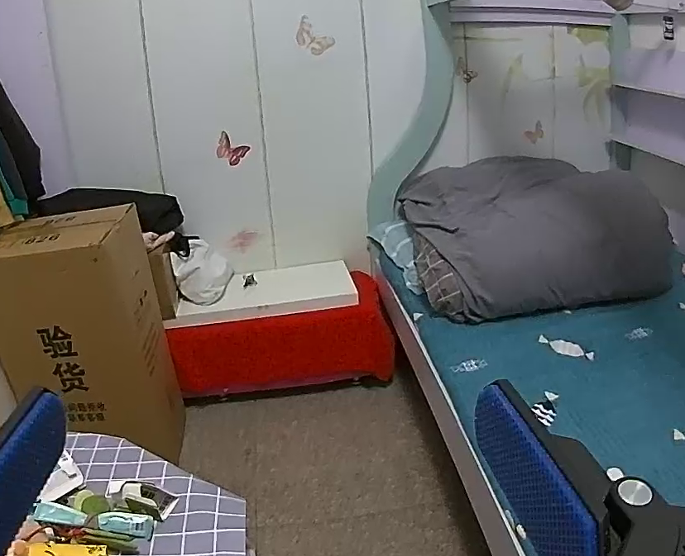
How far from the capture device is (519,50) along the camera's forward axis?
5.928 feet

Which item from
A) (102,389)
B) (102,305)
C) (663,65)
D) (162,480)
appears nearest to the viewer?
(162,480)

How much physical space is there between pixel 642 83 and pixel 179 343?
2058 millimetres

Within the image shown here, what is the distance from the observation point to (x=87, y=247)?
3.718ft

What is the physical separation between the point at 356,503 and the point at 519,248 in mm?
866

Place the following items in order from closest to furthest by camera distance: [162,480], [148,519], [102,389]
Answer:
[148,519], [162,480], [102,389]

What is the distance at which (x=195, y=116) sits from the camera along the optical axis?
1734mm

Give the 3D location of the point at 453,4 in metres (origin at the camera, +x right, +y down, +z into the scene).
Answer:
(0.443, -0.999, 1.674)

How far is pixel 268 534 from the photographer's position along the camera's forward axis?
1299 millimetres

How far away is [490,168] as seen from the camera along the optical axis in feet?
6.033

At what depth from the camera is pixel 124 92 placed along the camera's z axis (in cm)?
164.9

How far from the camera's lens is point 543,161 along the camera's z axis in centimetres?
191.4

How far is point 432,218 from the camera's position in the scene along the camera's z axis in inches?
64.87

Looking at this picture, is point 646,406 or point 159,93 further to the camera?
point 159,93

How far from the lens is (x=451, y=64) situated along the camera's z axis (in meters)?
1.777

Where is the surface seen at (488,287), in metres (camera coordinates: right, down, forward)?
(0.411, 0.028, 1.394)

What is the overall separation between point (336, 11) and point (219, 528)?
1.686 meters

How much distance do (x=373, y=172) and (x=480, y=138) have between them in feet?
1.500

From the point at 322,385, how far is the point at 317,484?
19.84 inches

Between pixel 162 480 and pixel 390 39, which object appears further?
pixel 390 39

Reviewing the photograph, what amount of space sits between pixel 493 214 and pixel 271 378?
37.07 inches

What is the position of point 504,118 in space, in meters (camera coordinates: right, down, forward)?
(0.664, -0.624, 1.912)

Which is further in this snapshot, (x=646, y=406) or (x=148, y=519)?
(x=646, y=406)
